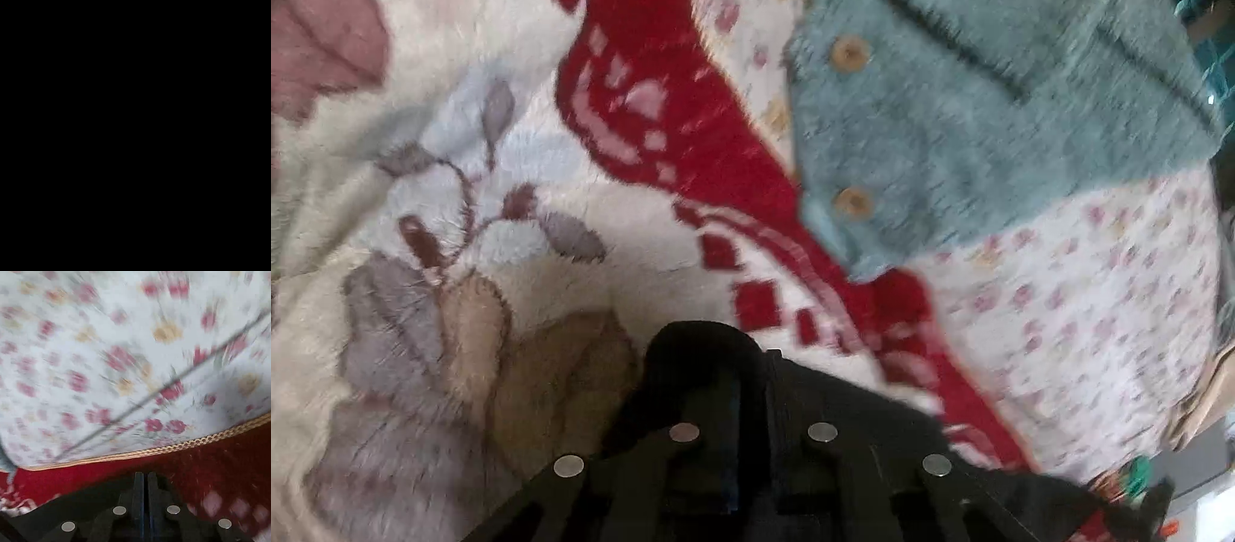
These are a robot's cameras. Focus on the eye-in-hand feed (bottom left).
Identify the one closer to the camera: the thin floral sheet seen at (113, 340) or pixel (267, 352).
Pixel (267, 352) sits closer.
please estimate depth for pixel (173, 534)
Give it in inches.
Close to 2.1 in.
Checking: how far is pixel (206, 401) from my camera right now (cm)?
I'd estimate 16.2 cm.
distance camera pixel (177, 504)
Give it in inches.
Looks like 2.9 in.
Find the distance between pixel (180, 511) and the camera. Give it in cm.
About 6.5 cm.
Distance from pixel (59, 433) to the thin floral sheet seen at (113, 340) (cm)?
Around 17.3 cm, point to point.
